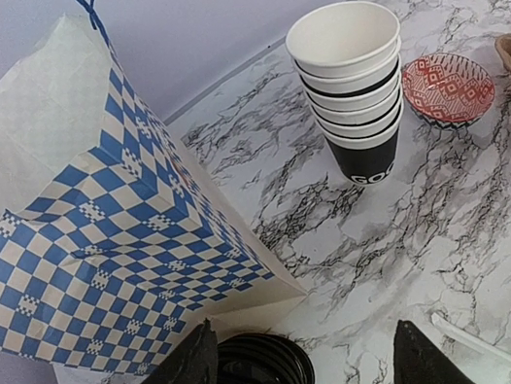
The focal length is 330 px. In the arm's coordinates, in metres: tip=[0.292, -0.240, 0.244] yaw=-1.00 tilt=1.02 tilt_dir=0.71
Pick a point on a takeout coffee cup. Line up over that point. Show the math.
Takeout coffee cup: pixel (341, 39)
Going straight down, the gripper lands at: (359, 352)
Offset right in the image ≈ 0.021 m (measured in the arm's xy plane; from this camera angle, the point appears left of the landing spot)
Offset up in the image ≈ 0.238 m
Image right, in the arm's axes = (cos(yaw), sin(yaw)) = (cos(-1.00), sin(-1.00)) = (0.540, -0.841)
Image up, in the arm's axes = (-sin(yaw), cos(yaw)) = (0.841, 0.540)
Move = offset right × image right + offset up × image up = 0.021 × (0.540, -0.841) + 0.238 × (0.841, 0.540) = (0.211, 0.111) m
Target = tip + move = (0.292, -0.240) + (0.211, 0.111) = (0.503, -0.129) m
Length of the move = √(0.211² + 0.111²) = 0.238 m
Already lined up (within 0.02 m)? 0.238 ≥ 0.02, so no
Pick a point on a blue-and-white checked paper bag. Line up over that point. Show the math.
Blue-and-white checked paper bag: pixel (117, 246)
Going straight down, the gripper lands at: (359, 352)
Offset right in the image ≈ -0.106 m
Offset up in the image ≈ 0.043 m
Image right, in the arm's axes = (cos(yaw), sin(yaw)) = (cos(-1.00), sin(-1.00)) = (0.540, -0.841)
Image up, in the arm's axes = (-sin(yaw), cos(yaw)) = (0.841, 0.540)
Move = offset right × image right + offset up × image up = -0.106 × (0.540, -0.841) + 0.043 × (0.841, 0.540) = (-0.021, 0.112) m
Target = tip + move = (0.292, -0.240) + (-0.021, 0.112) = (0.271, -0.128) m
Length of the move = √((-0.021)² + 0.112²) = 0.114 m
Already lined up (within 0.02 m)? 0.114 ≥ 0.02, so no
